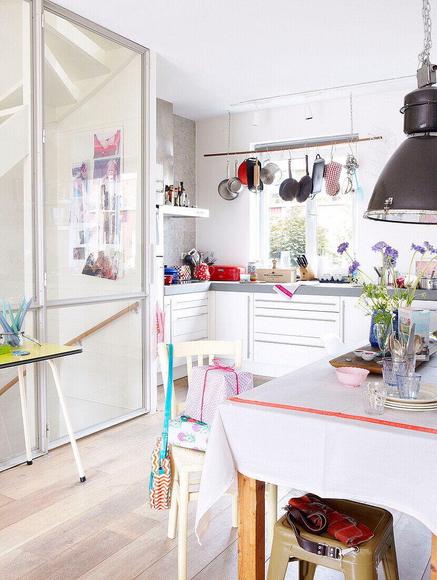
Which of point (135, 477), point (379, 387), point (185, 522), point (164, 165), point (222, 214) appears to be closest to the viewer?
point (379, 387)

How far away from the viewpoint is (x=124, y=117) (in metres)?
3.76

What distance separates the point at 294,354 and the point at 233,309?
2.52 ft

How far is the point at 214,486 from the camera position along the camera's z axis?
1.58m

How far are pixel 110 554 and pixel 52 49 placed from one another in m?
2.81

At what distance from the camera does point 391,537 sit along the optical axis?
1.66 m

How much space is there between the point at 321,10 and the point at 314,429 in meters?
2.85

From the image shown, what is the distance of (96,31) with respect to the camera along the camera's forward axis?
353 cm

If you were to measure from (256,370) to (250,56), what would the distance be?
9.36ft

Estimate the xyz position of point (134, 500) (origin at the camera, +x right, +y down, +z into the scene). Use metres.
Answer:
(-0.42, 1.05, 2.62)

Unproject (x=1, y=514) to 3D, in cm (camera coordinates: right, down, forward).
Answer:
(-102, 106, 247)

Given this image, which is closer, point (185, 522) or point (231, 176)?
point (185, 522)

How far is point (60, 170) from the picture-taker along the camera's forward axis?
10.7 feet

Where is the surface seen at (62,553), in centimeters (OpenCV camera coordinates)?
(-64, 107, 214)

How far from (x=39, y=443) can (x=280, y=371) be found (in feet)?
8.39

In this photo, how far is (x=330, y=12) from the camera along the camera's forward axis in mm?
3340

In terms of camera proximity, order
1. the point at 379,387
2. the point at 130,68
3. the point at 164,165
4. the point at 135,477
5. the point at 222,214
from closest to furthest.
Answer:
the point at 379,387
the point at 135,477
the point at 130,68
the point at 164,165
the point at 222,214

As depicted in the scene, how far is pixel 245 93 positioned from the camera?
16.4 ft

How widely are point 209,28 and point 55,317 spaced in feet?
7.18

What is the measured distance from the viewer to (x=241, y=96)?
16.8 ft

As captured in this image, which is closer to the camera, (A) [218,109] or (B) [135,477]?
(B) [135,477]

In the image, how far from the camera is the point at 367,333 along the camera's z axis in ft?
14.9

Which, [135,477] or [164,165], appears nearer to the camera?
[135,477]
